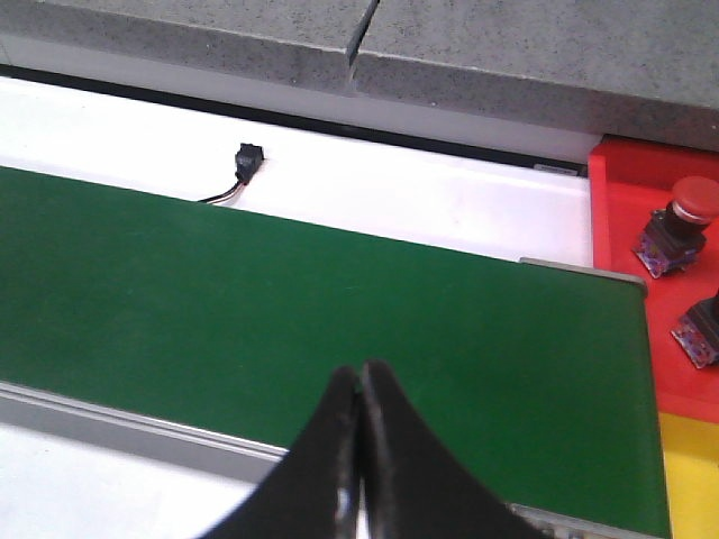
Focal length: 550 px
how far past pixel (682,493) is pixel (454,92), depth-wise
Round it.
13 centimeters

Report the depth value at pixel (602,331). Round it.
32 centimeters

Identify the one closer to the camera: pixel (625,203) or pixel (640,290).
pixel (640,290)

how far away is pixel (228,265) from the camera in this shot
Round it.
35 centimeters

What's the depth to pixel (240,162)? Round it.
49 centimeters

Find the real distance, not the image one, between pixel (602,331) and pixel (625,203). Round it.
21 centimeters

